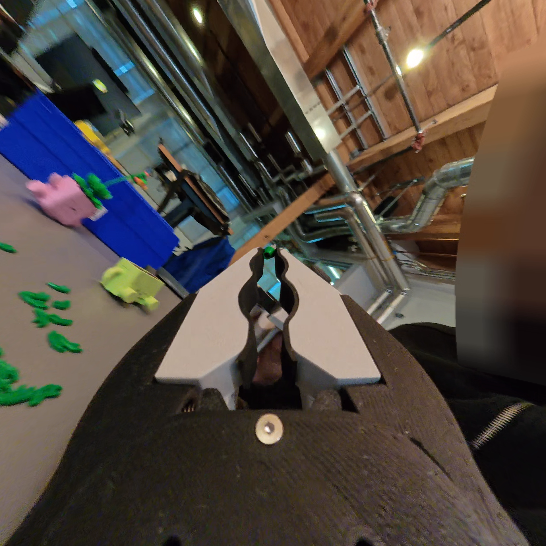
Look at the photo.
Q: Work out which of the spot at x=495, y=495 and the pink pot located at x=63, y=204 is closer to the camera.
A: spot at x=495, y=495
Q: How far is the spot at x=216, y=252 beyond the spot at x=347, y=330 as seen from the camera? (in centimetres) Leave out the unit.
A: 212.9
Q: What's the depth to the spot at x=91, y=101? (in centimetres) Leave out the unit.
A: 168.8
